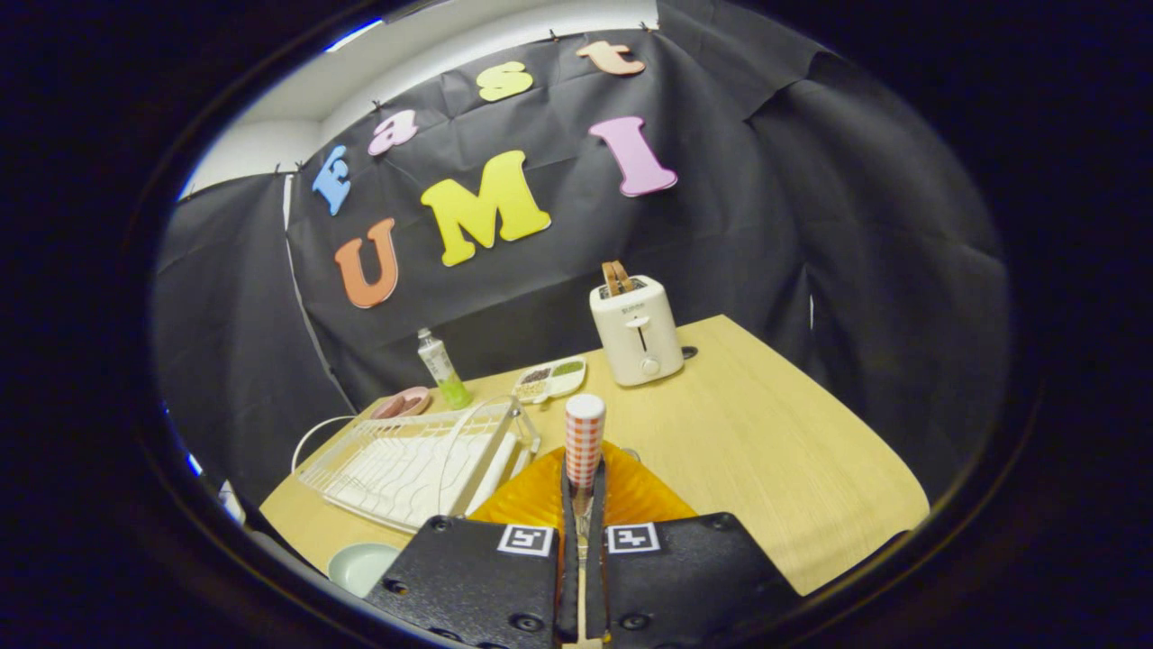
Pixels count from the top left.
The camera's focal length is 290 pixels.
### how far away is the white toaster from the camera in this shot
~42.4 centimetres

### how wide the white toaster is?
~11.7 centimetres

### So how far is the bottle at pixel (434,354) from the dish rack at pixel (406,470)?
~29.2 centimetres

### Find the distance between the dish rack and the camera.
~36.0 centimetres

